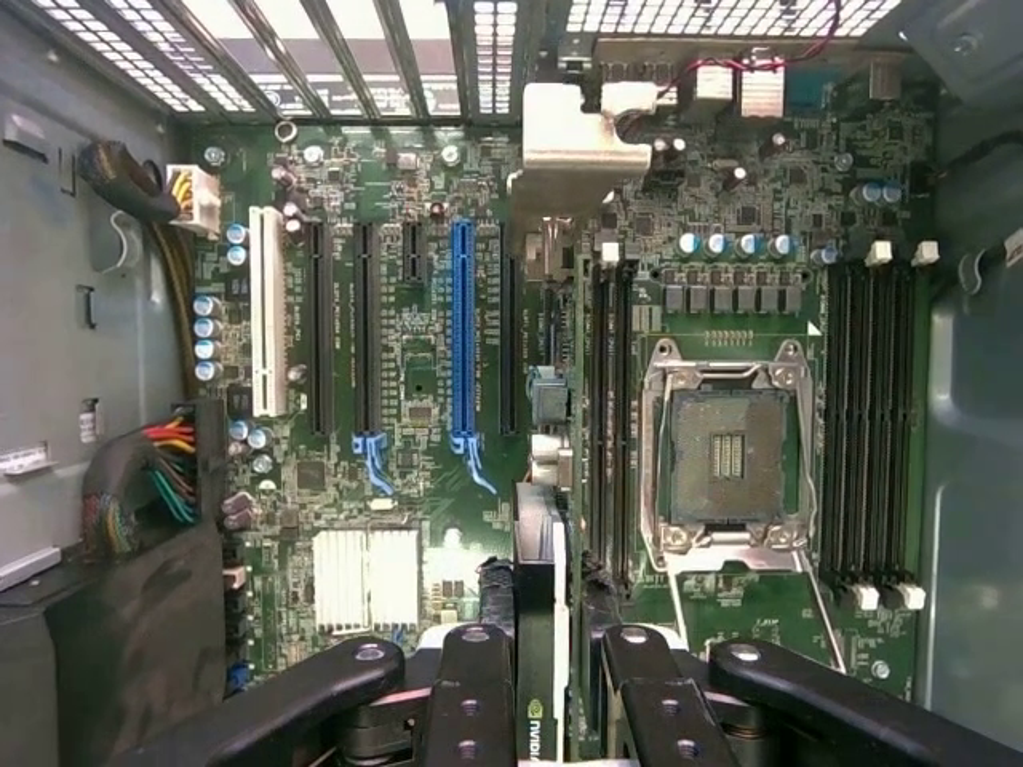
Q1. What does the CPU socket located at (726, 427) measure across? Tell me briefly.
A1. Something like 3.0 in.

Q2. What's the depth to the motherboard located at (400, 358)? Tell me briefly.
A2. Maybe 10.7 in.

